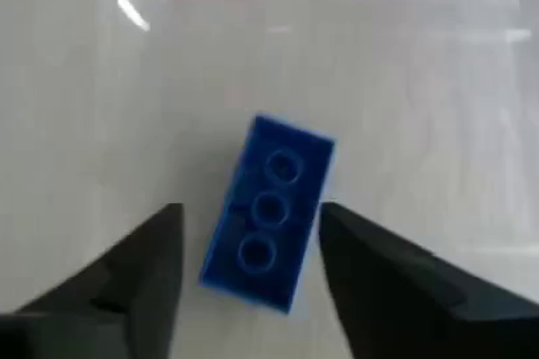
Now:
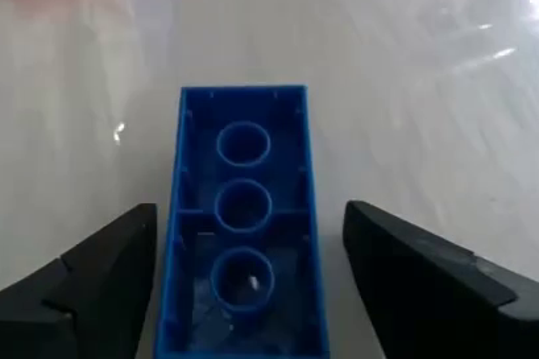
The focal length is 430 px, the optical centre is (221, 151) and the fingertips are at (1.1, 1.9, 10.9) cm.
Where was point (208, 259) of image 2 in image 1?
[241, 233]
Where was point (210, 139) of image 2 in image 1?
[263, 155]
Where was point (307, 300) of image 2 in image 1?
[288, 279]
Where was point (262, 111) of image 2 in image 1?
[303, 148]
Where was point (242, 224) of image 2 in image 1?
[266, 219]
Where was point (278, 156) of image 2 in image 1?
[302, 184]
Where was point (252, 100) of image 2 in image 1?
[299, 139]
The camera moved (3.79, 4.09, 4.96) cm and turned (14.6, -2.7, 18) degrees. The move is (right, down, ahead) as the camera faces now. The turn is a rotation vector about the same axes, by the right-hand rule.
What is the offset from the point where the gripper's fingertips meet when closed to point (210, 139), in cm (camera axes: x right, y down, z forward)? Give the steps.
Match in image 1: (263, 155)
Lens distortion: small
With the camera's turn undone = (263, 155) rotated by (-14.6, 2.7, -18) degrees = (302, 249)
Parallax in y = 249 - 139 = 110 px
Pixels from centre = 249 - 151 = 98 px
Depth = (focal length × move down - pixels from centre × move ahead) / parallax = (430 × 4.09 - 98 × 4.96) / 110 = (1758.7 - 486.08) / 110 = 1272.62 / 110 = 11.6 cm
Right of the camera = (x - centre x) × depth / focal length = (210 - 221) × 11.6 / 430 = -0.3 cm
Down from the camera = (y - centre y) × depth / focal length = (139 - 151) × 11.6 / 430 = -0.3 cm
Offset = (right, down, depth) - fingertips = (-0.3, -0.3, 11.6) - (1.1, 1.9, 10.9) = (-1.4, -2.2, 0.7) cm
If I closed now, would that point be between the fingertips? no
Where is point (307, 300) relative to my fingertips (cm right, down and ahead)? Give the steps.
Match in image 1: (288, 279)
Lens distortion: small
With the camera's turn undone = (288, 279) rotated by (-14.6, 2.7, -18) degrees = (377, 376)
Parallax in y = 376 - 300 = 76 px
Pixels from centre = 376 - 151 = 225 px
Depth = (focal length × move down - pixels from centre × move ahead) / parallax = (430 × 4.09 - 225 × 4.96) / 76 = (1758.7 - 1116) / 76 = 642.7 / 76 = 8.5 cm
Right of the camera = (x - centre x) × depth / focal length = (307 - 221) × 8.5 / 430 = 1.7 cm
Down from the camera = (y - centre y) × depth / focal length = (300 - 151) × 8.5 / 430 = 2.9 cm
Offset = (right, down, depth) - fingertips = (1.7, 2.9, 8.5) - (1.1, 1.9, 10.9) = (0.6, 1.0, -2.4) cm
If I closed now, would that point be between the fingertips? maybe
